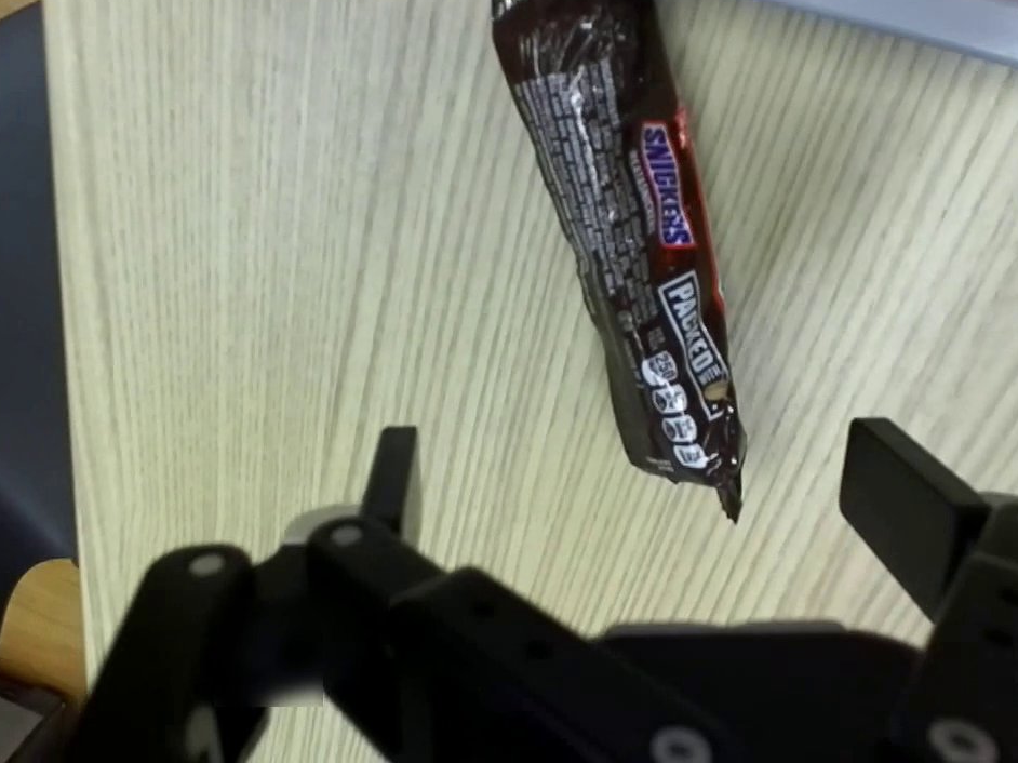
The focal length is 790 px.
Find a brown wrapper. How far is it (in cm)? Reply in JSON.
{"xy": [579, 42], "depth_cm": 16.5}
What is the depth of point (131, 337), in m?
0.26
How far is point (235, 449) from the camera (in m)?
0.27
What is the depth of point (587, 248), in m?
0.18
